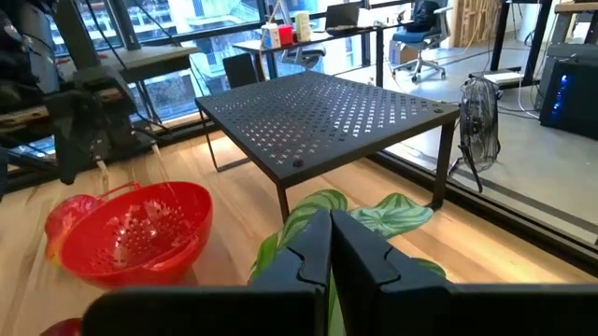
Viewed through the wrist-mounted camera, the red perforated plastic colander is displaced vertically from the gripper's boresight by 135 mm down.
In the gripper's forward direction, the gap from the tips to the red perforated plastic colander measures 203 mm.
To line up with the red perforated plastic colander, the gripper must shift left.
